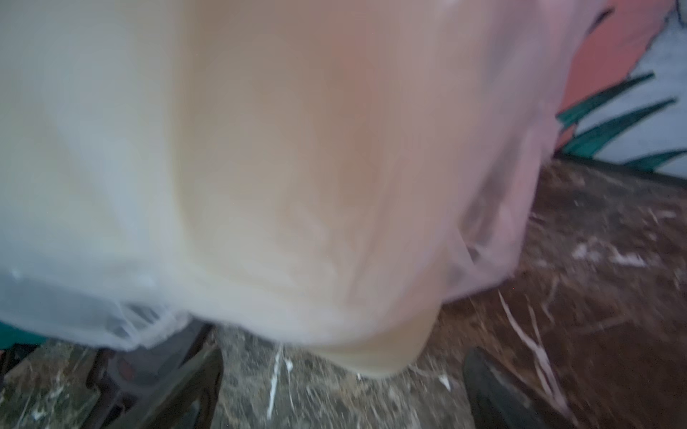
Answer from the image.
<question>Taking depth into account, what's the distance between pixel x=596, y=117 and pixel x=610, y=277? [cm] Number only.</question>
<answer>16.8</answer>
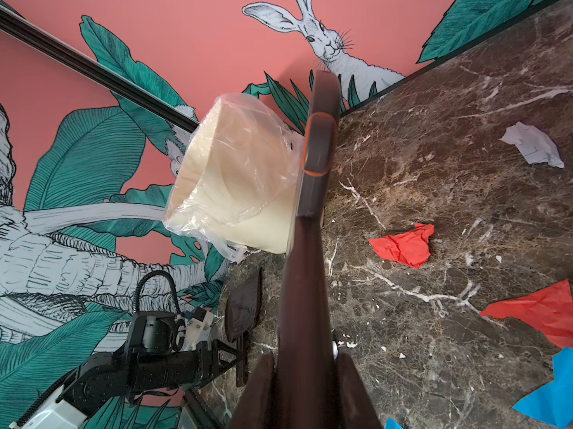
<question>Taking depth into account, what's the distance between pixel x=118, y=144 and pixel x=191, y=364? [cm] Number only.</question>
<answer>61.7</answer>
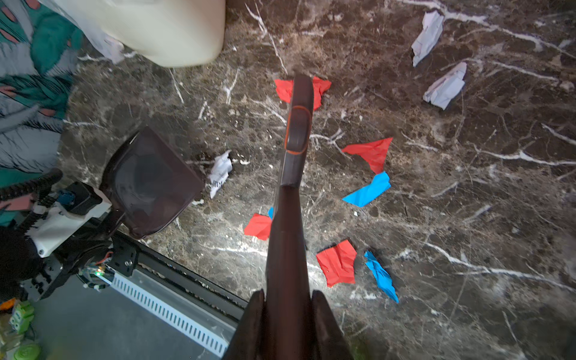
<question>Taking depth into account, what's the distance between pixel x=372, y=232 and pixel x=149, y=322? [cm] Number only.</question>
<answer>52.9</answer>
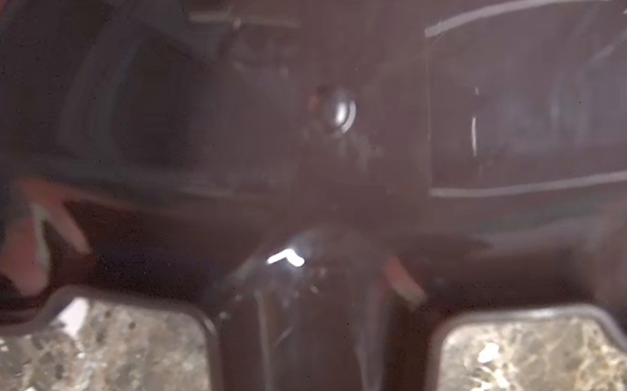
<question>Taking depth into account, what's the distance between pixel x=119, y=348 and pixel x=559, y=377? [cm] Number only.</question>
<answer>11.3</answer>
